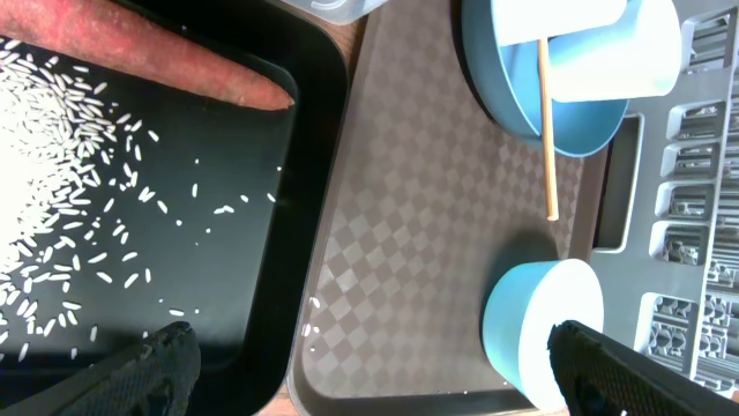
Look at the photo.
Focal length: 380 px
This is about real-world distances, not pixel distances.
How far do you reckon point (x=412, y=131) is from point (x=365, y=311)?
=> Best guess: 12.5 centimeters.
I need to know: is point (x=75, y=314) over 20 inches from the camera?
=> no
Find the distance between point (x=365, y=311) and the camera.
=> 24.2 centimeters, roughly.
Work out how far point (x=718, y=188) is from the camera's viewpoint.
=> Roughly 33.2 centimeters.
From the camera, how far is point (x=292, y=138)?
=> Estimated at 20.6 centimeters.
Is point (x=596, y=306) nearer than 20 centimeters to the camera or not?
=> no
